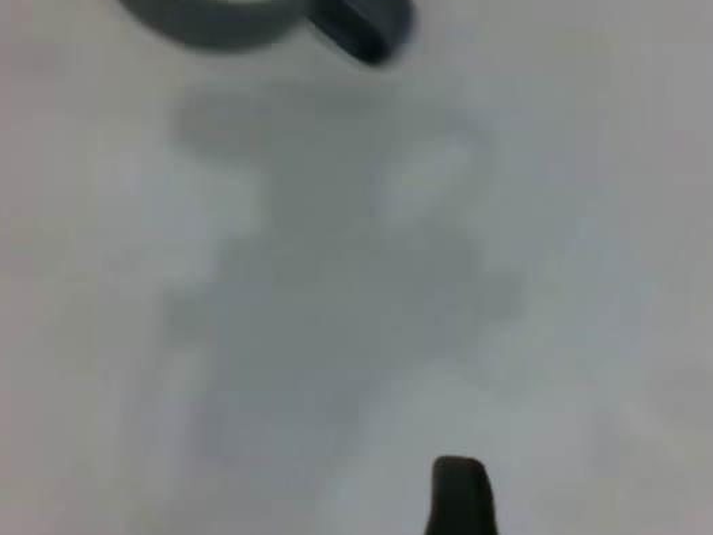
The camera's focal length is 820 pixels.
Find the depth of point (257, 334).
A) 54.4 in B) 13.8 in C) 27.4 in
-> B) 13.8 in
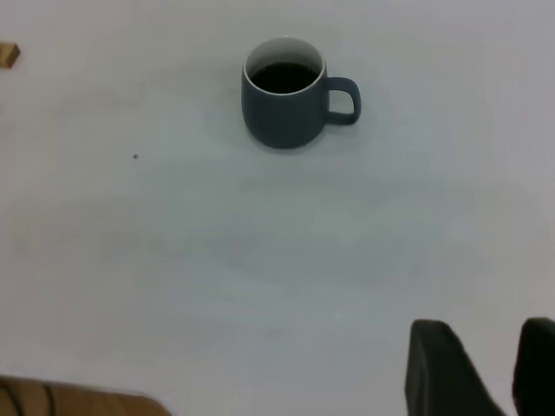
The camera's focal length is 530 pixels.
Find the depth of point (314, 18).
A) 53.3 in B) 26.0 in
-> B) 26.0 in
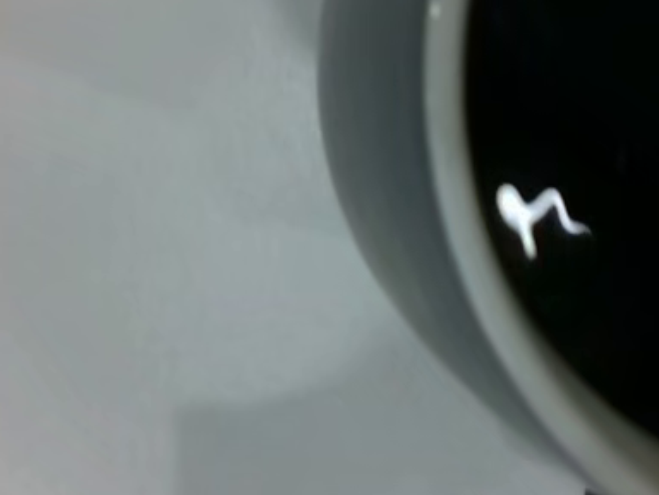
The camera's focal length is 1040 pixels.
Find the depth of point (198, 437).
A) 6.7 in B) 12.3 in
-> A) 6.7 in
